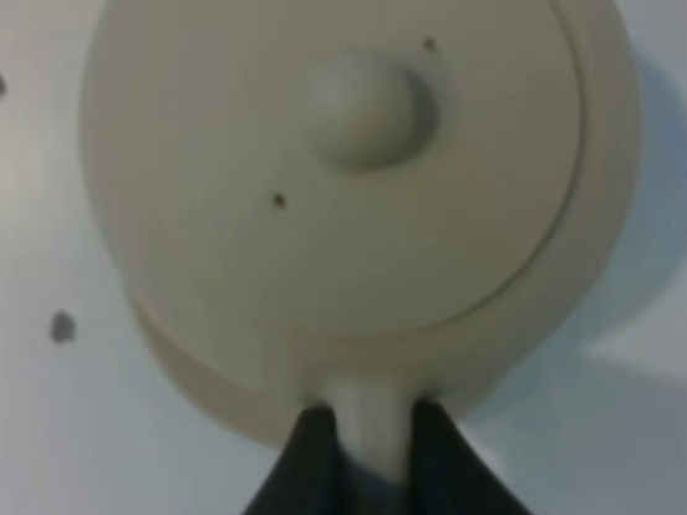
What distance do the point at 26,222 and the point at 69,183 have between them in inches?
0.62

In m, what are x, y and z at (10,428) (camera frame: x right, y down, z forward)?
(-0.092, 0.047, 0.211)

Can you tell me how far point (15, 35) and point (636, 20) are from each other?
16.3 centimetres

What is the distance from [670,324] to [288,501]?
0.480 feet

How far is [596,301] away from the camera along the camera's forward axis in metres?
0.200

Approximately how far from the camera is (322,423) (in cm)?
10.8

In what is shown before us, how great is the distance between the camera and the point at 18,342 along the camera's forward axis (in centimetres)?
20.9

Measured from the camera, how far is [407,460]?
0.343 feet

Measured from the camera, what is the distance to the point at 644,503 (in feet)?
0.677

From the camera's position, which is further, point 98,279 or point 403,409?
point 98,279

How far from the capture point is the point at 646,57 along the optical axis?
0.199m

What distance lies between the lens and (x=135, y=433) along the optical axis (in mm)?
211

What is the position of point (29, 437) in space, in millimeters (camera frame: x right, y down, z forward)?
(-87, 50, 211)

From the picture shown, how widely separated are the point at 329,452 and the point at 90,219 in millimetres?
129

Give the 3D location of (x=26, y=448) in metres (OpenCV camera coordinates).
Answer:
(-0.087, 0.053, 0.212)

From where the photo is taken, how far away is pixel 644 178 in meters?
0.199

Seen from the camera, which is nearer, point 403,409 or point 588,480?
point 403,409

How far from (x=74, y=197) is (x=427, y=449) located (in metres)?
0.140

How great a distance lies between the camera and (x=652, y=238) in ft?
0.655

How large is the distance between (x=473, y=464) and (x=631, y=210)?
0.125 meters
